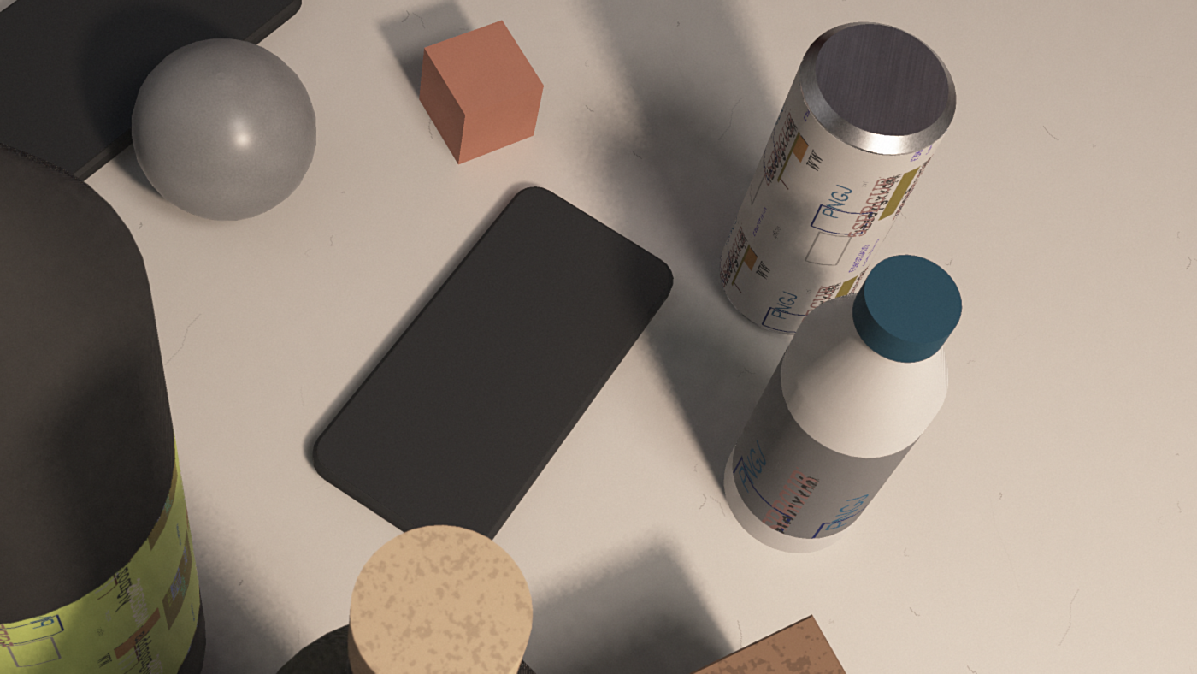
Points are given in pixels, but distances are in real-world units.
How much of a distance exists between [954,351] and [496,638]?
426mm

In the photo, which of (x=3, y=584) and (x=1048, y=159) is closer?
(x=3, y=584)

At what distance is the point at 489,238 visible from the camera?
65.8 centimetres

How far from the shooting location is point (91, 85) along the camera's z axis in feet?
2.175

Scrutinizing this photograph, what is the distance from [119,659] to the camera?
0.475 meters

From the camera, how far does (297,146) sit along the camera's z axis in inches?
24.35

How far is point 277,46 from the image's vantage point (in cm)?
69.4

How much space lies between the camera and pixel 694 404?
0.647 m

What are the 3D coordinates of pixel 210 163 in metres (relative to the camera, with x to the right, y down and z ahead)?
(-0.136, -0.061, 0.603)

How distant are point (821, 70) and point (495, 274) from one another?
0.517 ft

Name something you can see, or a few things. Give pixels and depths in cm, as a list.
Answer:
- ball [224,129]: 60.1 cm
- phone [494,369]: 63.2 cm

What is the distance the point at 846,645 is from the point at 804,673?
0.306 ft

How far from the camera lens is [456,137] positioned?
0.669 m

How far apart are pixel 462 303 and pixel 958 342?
19.7 cm

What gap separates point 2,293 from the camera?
0.332m

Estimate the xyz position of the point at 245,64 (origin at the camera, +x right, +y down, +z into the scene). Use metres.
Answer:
(-0.125, -0.097, 0.610)

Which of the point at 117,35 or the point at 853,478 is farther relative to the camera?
the point at 117,35

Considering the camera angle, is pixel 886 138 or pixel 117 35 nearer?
pixel 886 138
